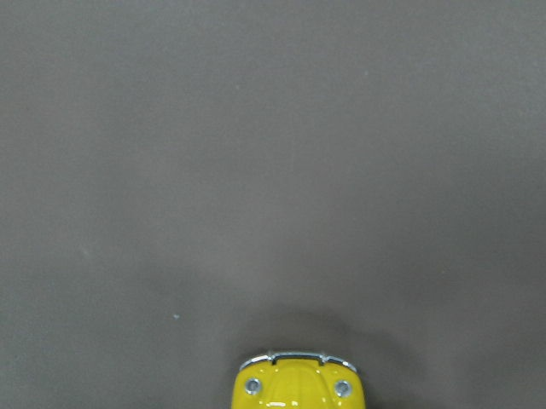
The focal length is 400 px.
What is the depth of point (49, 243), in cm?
15.9
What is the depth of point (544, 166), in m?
0.15
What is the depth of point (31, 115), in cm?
15.4
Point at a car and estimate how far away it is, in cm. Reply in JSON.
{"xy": [291, 378], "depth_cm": 14.0}
